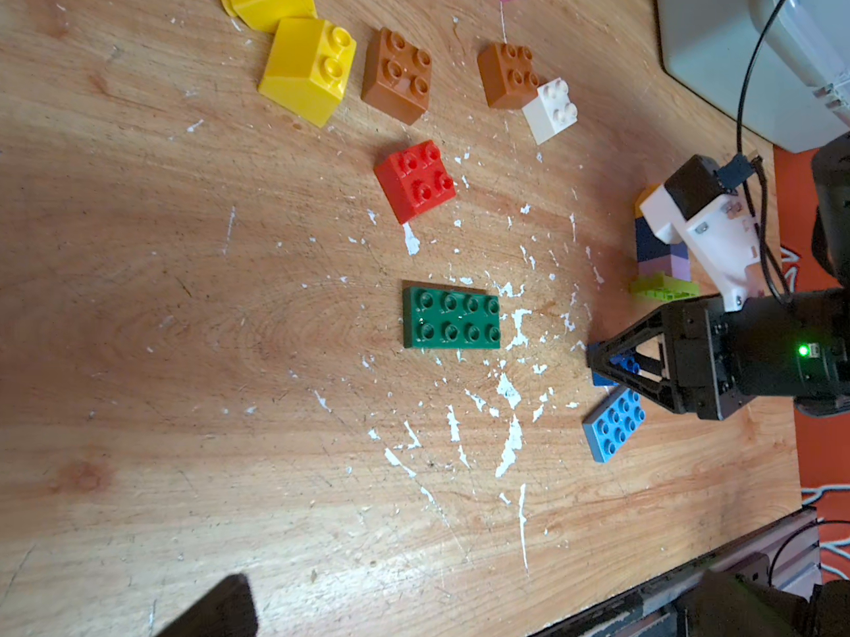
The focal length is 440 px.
1. Would you say the blue brick @ column 615, row 420 is left or right of the gripper?
right
2. Gripper needs to go left or right to reach the green lego plate @ column 448, row 319?
left
3. Suppose you drive the end effector forward by 3.9 in. Would you still come up short of the blue brick @ column 615, row 420?
Yes
